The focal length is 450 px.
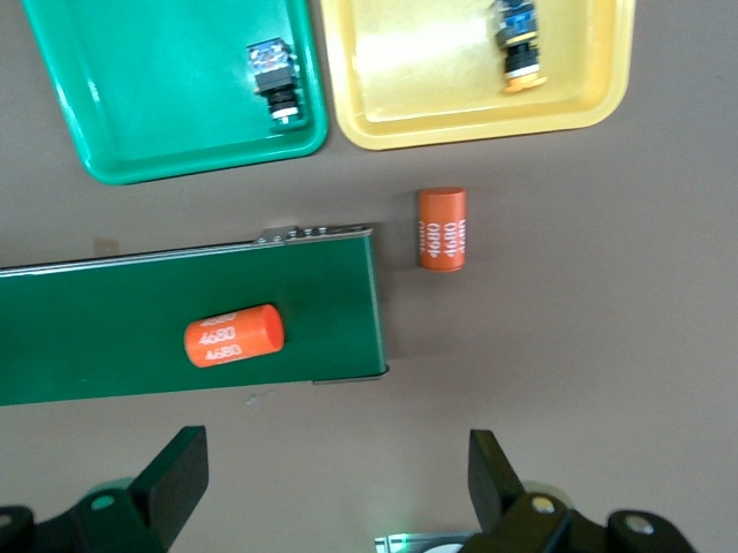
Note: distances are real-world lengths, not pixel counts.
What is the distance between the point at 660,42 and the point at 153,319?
55.6cm

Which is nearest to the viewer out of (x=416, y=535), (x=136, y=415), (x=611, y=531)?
(x=611, y=531)

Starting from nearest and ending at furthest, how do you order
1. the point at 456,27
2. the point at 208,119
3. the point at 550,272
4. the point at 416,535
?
the point at 456,27, the point at 208,119, the point at 550,272, the point at 416,535

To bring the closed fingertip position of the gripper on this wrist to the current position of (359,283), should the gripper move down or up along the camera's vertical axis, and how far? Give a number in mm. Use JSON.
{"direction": "up", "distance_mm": 54}

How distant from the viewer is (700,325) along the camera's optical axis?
1.664ft

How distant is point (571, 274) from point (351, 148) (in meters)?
0.277

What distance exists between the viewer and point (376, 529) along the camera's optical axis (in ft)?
2.108

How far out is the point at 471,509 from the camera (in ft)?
2.042

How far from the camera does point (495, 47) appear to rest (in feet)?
1.363

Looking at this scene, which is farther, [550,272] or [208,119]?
[550,272]

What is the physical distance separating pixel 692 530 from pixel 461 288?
501 millimetres

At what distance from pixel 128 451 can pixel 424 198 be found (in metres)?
0.526

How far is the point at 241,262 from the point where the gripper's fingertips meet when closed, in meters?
0.300

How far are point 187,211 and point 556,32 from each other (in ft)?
1.343

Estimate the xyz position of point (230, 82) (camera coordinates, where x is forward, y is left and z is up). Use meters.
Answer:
(0.436, 0.139, 0.193)

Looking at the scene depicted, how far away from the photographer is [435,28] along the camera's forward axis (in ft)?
1.351

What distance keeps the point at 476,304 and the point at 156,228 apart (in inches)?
14.54

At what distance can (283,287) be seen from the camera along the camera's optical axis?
0.439 metres

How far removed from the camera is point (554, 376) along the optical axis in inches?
21.22

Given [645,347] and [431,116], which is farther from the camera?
[645,347]

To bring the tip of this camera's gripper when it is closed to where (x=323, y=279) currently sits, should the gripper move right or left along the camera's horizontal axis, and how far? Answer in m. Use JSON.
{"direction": "left", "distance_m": 0.036}

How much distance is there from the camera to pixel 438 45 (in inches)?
16.41

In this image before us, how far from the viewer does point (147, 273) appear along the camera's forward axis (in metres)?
0.437

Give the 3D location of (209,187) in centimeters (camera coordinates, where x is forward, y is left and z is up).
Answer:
(47.4, 17.4, 9.7)

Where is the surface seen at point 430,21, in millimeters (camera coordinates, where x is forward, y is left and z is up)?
(410, -54, 238)

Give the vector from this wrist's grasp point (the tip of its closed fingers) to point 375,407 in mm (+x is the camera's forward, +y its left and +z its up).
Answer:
(402, -15, -104)

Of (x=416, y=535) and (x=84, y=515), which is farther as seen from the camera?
(x=416, y=535)
